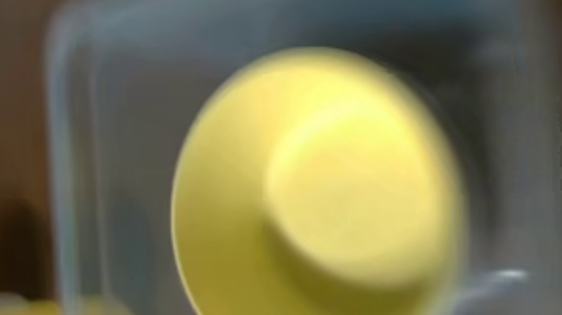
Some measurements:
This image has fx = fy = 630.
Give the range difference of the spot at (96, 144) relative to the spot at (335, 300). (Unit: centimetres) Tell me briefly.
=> Relative to the spot at (335, 300), the spot at (96, 144) is further back by 14.0 cm.
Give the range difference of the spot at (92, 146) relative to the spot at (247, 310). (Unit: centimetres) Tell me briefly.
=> Relative to the spot at (247, 310), the spot at (92, 146) is further back by 14.5 cm.
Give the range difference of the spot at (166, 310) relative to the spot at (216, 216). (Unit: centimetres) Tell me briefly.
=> Relative to the spot at (216, 216), the spot at (166, 310) is further back by 10.7 cm.
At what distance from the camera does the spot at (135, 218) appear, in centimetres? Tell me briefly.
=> From the lens, the spot at (135, 218) is about 37.7 cm away.
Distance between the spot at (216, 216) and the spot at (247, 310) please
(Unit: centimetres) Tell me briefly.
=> The distance of the spot at (216, 216) from the spot at (247, 310) is about 3.9 cm.
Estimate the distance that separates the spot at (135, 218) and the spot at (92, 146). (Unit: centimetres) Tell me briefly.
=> The 3D distance between the spot at (135, 218) and the spot at (92, 146) comes to 5.4 cm.
